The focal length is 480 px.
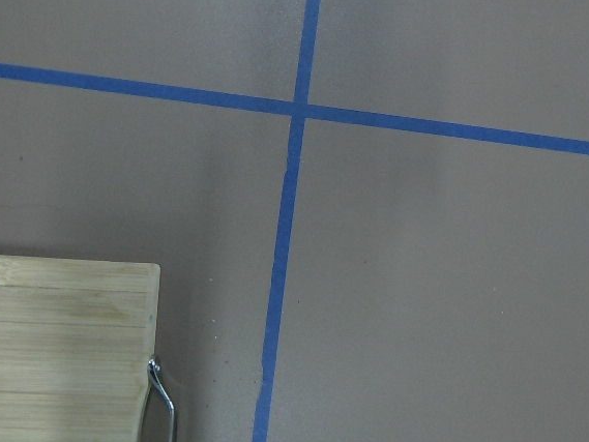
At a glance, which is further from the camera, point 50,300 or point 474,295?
point 474,295

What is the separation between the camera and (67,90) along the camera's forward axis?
341mm

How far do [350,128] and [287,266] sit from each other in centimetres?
11.2

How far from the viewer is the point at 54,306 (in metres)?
0.32

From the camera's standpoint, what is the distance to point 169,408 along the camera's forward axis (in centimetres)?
33.6

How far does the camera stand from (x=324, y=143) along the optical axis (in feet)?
1.16

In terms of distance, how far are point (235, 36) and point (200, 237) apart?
0.491 ft

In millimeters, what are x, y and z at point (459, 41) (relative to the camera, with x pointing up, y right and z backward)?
(138, 127, -362)

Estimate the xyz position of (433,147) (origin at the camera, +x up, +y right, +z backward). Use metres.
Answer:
(0.056, 0.105, -0.358)

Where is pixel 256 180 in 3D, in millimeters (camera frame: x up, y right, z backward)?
(29, -28, -348)

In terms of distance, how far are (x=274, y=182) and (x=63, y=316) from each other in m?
0.17

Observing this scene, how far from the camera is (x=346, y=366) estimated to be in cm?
34.8

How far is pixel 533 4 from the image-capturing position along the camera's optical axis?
367 millimetres

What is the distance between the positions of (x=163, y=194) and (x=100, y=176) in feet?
0.15

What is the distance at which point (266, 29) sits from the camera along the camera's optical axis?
0.35 meters

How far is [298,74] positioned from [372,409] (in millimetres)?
252

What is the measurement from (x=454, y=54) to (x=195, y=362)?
0.983 feet

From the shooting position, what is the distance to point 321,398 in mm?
346

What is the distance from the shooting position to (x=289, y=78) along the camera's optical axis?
352 millimetres

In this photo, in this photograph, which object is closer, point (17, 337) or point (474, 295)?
point (17, 337)

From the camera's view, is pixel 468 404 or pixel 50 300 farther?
pixel 468 404
